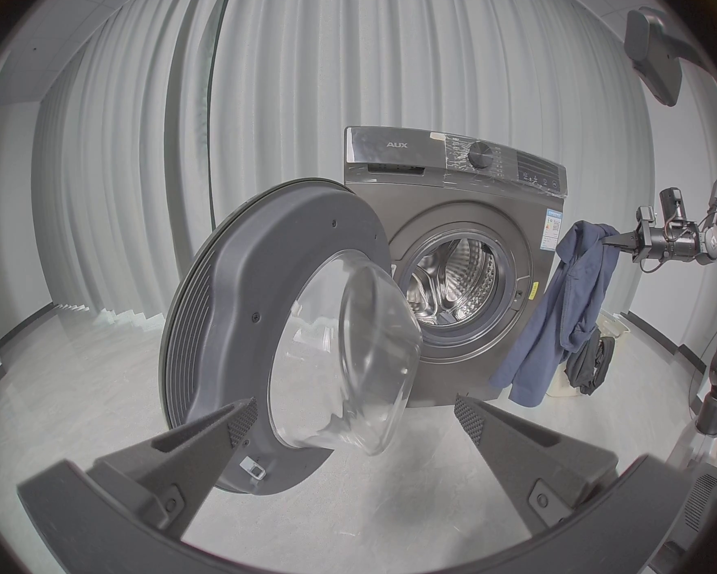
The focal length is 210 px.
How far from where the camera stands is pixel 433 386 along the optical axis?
641 mm

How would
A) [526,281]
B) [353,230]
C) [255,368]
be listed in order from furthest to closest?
[526,281], [353,230], [255,368]

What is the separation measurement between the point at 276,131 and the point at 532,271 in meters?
1.160

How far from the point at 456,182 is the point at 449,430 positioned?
2.471 feet

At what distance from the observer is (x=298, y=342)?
0.189 metres

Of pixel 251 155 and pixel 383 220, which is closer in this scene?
pixel 383 220

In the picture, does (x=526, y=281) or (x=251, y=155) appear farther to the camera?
(x=251, y=155)

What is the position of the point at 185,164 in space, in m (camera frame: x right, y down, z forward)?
(-0.857, -0.620, 0.771)

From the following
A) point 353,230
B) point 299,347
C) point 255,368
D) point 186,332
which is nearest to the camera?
point 186,332

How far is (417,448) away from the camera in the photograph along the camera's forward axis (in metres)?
0.553

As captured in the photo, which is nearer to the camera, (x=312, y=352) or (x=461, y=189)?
(x=312, y=352)

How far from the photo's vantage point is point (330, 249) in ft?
0.747

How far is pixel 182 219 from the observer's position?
873 mm

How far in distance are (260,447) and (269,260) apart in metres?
0.184

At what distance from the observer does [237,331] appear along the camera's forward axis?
13.5 cm

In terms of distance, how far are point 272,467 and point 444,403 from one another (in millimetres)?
683

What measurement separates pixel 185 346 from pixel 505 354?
31.09 inches

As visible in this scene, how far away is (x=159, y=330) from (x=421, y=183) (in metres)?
1.542

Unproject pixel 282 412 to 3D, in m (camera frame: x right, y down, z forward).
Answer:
(-0.075, 0.125, 0.183)

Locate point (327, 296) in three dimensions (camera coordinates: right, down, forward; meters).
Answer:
(-0.031, 0.010, 0.212)

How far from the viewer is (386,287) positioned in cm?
31.3

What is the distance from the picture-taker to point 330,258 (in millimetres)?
231

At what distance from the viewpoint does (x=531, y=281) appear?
50.1 cm
